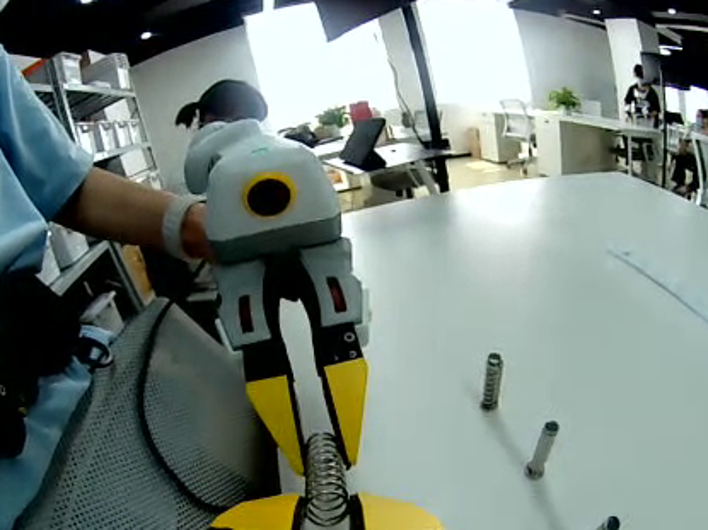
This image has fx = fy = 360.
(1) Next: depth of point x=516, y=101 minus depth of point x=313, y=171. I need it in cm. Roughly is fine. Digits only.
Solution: 381
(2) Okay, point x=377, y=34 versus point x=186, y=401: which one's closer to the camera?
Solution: point x=186, y=401
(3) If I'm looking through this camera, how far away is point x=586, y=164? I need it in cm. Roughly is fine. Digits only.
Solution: 328
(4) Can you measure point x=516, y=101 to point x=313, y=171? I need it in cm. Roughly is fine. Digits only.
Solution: 483
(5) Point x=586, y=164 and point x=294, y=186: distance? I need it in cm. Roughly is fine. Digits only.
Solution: 418
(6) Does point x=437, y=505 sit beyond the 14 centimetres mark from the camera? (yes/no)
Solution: yes
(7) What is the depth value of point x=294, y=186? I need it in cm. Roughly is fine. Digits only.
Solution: 18
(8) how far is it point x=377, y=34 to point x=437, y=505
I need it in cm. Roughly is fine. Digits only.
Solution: 469
